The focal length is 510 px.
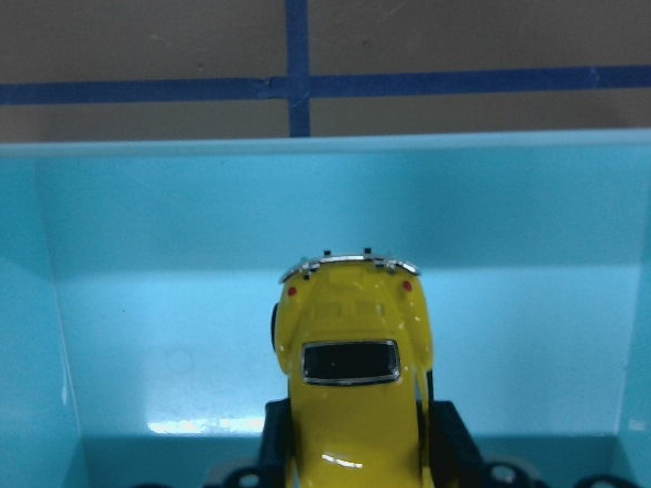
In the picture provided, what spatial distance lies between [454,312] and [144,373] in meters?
0.170

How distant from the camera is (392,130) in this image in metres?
0.244

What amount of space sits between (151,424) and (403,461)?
195 millimetres

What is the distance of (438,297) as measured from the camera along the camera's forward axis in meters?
0.262

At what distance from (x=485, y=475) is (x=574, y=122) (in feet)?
0.612

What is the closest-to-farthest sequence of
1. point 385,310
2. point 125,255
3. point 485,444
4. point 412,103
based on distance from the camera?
point 385,310 → point 412,103 → point 125,255 → point 485,444

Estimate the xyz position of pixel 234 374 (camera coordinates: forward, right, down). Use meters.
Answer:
(0.277, -0.049, 0.071)

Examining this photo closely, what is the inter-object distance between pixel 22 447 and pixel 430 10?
11.06 inches

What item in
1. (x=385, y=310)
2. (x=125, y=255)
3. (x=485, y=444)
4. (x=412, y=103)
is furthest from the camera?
(x=485, y=444)

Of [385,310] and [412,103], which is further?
[412,103]

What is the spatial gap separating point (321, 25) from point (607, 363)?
0.732ft

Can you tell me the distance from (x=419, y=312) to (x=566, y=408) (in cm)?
18.2

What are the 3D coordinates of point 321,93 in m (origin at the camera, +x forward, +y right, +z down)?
(0.241, -0.002, -0.071)

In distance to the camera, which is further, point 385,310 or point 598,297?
point 598,297

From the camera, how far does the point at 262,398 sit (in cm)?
28.0

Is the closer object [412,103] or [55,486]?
[412,103]

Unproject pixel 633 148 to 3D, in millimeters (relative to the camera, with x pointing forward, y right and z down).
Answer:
(240, 144, -45)

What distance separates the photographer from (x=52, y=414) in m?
0.267

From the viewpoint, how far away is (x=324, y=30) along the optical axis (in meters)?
0.234

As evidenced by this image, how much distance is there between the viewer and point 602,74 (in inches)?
9.24

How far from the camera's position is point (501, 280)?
258mm

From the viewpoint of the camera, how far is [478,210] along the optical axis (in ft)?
0.819

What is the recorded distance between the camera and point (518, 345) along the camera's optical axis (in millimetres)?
267
